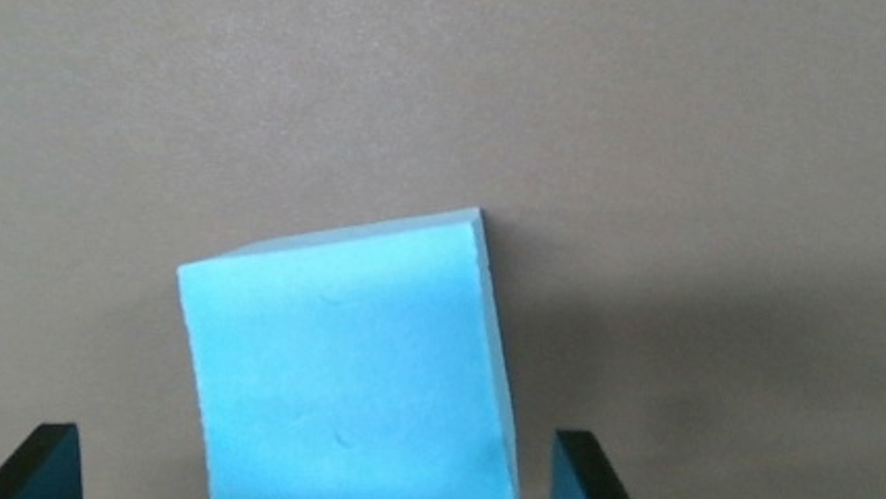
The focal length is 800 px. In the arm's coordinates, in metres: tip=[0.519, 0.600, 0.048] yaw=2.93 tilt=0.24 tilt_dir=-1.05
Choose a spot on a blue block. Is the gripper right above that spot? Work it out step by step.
Blue block: at (344, 346)
Spot straight below the gripper: (323, 446)
Offset right in the image ≈ 0.007 m
Offset up in the image ≈ 0.022 m
Image right, in the arm's axes = (cos(yaw), sin(yaw)) = (cos(2.93), sin(2.93)) = (-0.978, 0.210)
Image up, in the arm's axes = (-sin(yaw), cos(yaw)) = (-0.210, -0.978)
Move = offset right * image right + offset up * image up = 0.007 * (-0.978, 0.210) + 0.022 * (-0.210, -0.978) = (-0.011, -0.020) m
New position = tip + move = (0.519, 0.600) + (-0.011, -0.020) = (0.508, 0.580) m
Length of the move = sqrt((-0.011)^2 + (-0.020)^2) = 0.023 m
Lined up (within 0.02 m)? 0.023 >= 0.02, so no
